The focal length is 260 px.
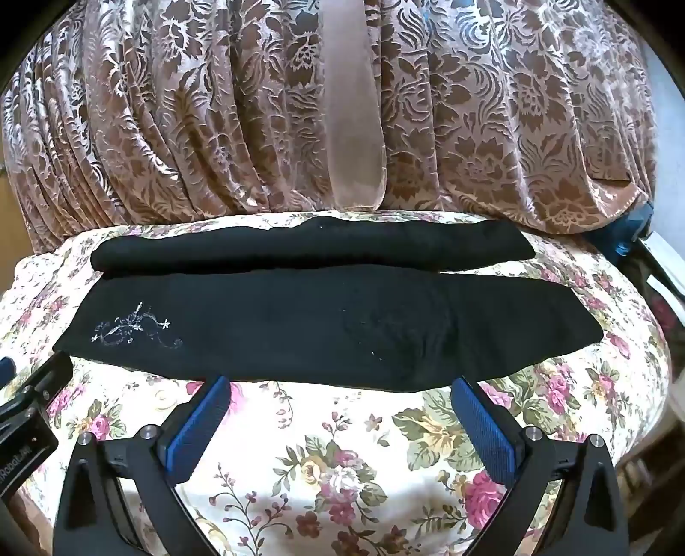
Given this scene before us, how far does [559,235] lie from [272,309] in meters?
0.734

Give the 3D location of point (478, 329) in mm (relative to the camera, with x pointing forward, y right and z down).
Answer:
(274, 159, 38)

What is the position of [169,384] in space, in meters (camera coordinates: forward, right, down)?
(0.205, -0.165, 0.084)

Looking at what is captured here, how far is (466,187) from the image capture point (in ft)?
1.745

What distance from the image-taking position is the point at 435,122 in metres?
0.447

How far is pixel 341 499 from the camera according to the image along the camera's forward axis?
0.142m

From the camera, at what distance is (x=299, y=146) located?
1.580 ft

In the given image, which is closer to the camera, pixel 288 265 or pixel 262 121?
pixel 288 265

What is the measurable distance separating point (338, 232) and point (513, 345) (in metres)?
0.273

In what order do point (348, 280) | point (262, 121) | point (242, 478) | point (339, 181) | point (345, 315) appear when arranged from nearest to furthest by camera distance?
1. point (242, 478)
2. point (345, 315)
3. point (348, 280)
4. point (262, 121)
5. point (339, 181)

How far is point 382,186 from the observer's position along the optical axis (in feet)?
1.594

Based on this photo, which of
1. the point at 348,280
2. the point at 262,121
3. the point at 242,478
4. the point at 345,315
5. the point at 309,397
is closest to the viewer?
the point at 242,478

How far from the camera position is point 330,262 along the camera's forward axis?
0.350 metres

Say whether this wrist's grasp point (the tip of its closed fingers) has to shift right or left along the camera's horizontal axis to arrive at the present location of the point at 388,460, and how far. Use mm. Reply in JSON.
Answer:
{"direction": "right", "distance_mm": 34}

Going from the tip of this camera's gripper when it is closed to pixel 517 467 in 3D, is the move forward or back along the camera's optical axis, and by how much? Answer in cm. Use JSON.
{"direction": "back", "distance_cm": 7.6}

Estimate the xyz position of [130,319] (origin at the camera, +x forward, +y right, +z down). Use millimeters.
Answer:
(256, -268, 28)

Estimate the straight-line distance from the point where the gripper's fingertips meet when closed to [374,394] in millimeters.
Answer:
101

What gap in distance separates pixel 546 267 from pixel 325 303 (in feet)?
1.470

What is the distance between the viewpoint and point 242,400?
201 millimetres

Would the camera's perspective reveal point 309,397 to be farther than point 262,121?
No

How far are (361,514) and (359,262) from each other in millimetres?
295

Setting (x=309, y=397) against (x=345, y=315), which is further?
(x=345, y=315)

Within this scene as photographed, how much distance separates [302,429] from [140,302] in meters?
0.274

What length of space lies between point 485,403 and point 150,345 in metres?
0.308

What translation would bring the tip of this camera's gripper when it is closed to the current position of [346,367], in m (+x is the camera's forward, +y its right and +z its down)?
(0.105, 0.005, 0.027)

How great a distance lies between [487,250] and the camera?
406 mm

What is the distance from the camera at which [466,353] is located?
0.250 m
